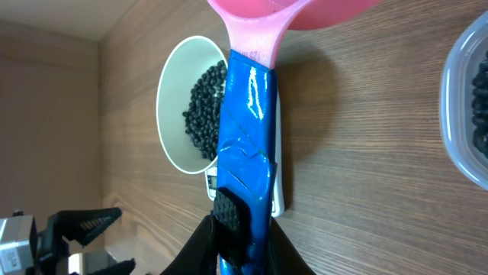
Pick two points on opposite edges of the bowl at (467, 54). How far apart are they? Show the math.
True size ~ 8.4 cm
Opposite edges: (463, 32), (463, 173)
Apparent size = 173 - 32 = 141 px
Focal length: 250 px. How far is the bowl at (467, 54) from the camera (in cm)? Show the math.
Distance = focal length * true size / apparent size = 250 * 8.4 / 141 = 14.9 cm
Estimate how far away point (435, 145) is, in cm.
21.4
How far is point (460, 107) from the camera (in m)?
0.150
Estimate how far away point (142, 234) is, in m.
0.674
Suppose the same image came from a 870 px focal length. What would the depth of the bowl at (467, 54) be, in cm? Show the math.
Distance = focal length * true size / apparent size = 870 * 8.4 / 141 = 51.8 cm
